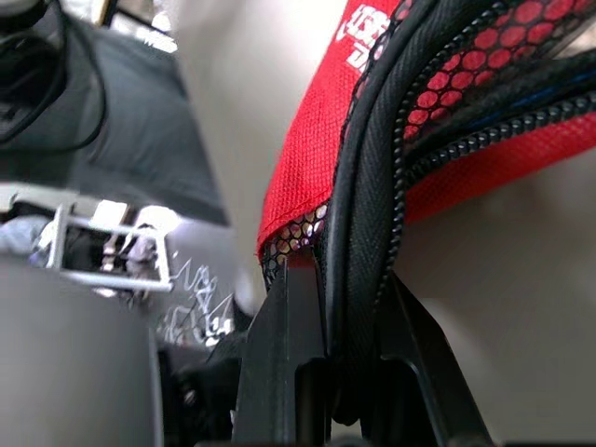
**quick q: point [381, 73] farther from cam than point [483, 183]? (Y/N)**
N

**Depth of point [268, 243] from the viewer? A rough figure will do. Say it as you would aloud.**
four inches

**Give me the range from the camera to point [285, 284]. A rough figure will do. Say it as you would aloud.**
three inches

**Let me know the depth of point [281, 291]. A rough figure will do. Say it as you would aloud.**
three inches

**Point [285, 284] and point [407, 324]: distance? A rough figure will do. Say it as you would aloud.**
one inch

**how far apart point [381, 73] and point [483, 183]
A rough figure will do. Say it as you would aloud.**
two inches

